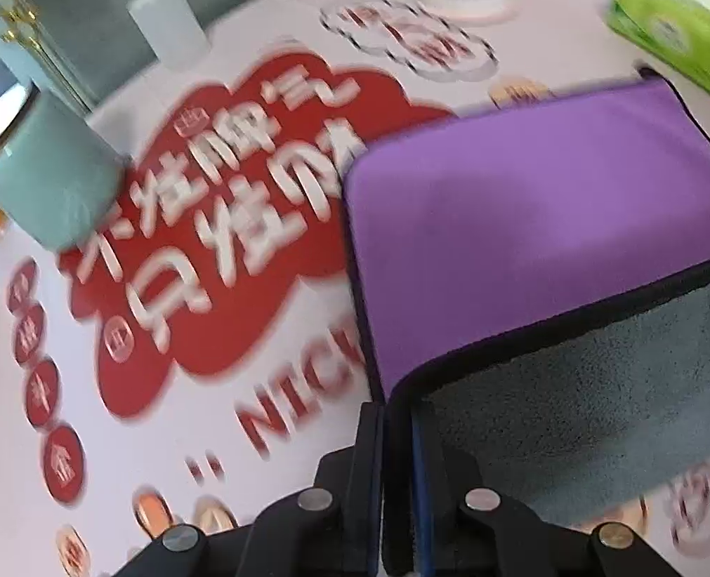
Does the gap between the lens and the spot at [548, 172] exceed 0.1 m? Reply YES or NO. YES
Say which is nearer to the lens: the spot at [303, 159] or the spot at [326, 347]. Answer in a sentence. That's the spot at [326, 347].
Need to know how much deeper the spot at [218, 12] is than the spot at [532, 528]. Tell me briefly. Just about 0.450 m.
